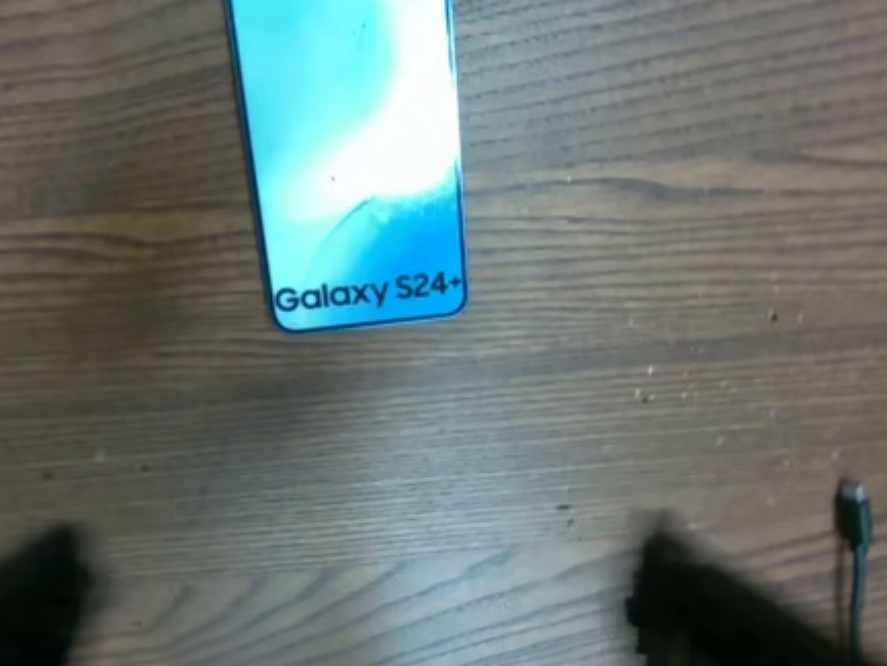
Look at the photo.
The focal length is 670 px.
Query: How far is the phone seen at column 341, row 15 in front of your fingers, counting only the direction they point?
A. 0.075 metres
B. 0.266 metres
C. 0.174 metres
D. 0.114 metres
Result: C.
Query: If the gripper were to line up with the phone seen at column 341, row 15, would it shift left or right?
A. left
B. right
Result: A.
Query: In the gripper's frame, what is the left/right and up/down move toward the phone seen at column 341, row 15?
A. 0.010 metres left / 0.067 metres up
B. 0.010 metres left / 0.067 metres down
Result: A.
